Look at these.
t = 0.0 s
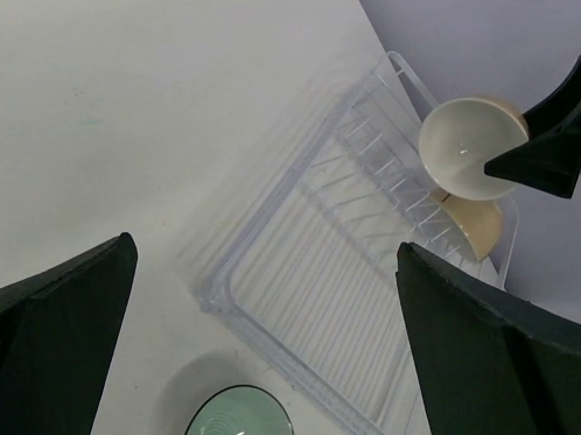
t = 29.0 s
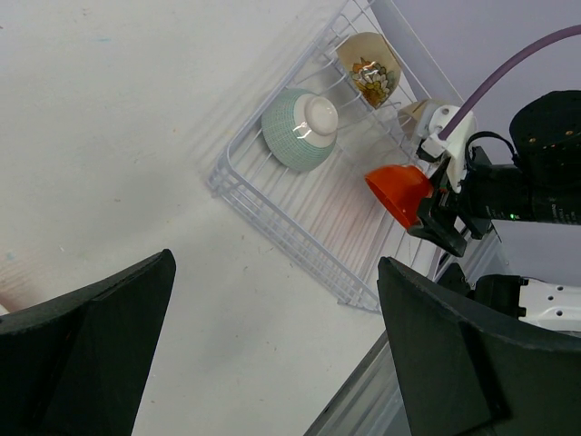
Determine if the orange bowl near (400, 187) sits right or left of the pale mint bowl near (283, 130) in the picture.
Right
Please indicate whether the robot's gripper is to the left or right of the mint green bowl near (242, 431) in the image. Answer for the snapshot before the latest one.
Right
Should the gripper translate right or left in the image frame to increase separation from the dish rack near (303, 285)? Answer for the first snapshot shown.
Left
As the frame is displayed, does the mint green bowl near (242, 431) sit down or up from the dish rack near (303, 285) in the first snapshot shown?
Down
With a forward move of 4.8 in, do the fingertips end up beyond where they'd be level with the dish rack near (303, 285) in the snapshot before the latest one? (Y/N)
N
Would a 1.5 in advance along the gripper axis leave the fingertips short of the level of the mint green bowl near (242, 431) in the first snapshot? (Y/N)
N
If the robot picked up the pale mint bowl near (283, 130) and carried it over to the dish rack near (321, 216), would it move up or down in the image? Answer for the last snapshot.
Down
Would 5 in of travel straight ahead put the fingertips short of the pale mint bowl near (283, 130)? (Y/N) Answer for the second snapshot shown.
Y
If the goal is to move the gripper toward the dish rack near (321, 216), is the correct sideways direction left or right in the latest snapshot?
Right
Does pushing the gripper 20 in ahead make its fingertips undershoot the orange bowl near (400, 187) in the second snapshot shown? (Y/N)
N
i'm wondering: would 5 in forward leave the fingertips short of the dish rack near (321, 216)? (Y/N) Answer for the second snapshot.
Y
